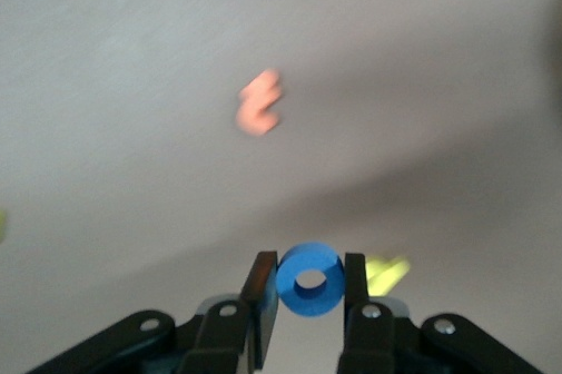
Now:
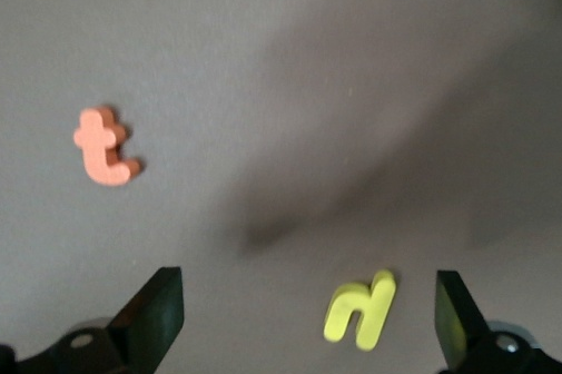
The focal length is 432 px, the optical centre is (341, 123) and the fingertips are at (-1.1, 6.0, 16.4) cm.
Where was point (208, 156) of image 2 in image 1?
[320, 126]
